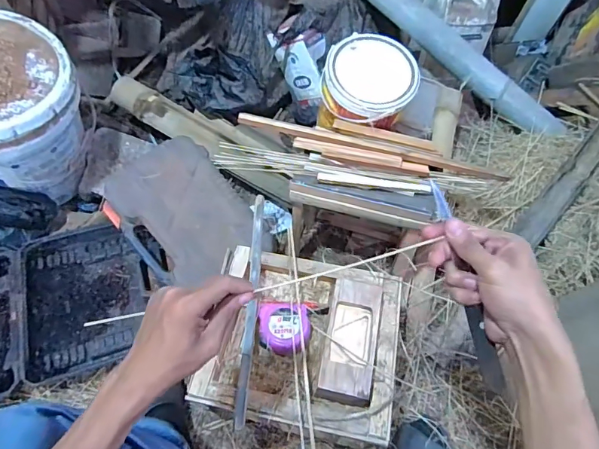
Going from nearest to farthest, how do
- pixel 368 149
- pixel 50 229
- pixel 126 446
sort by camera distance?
pixel 126 446 < pixel 368 149 < pixel 50 229

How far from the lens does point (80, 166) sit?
101.9cm

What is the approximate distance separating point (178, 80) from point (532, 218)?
906 mm

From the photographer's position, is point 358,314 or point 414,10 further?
point 414,10

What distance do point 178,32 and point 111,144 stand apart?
17.33 inches

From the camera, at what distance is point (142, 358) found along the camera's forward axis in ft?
1.170

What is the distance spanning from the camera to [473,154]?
1.070 meters

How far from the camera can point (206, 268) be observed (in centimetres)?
87.2

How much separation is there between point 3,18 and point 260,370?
84.1 centimetres

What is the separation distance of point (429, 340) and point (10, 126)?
89.0 centimetres

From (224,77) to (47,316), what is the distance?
0.672 m

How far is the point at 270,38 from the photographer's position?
3.675 feet

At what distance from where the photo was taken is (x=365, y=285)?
66.5 centimetres

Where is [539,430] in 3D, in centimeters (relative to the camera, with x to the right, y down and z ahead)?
(18.8, 16.1, 33.2)

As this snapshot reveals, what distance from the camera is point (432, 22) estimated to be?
3.521ft

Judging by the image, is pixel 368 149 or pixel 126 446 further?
pixel 368 149

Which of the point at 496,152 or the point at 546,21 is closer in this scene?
the point at 496,152

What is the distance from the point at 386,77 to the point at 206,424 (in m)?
0.772

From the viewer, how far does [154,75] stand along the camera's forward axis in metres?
1.248

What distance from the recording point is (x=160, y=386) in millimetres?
359

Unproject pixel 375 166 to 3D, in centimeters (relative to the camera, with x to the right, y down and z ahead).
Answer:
(13.9, -10.7, 77.5)

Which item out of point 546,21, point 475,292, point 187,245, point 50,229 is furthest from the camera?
point 546,21

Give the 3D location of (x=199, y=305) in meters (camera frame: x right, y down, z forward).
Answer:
(-0.086, 0.069, 0.362)
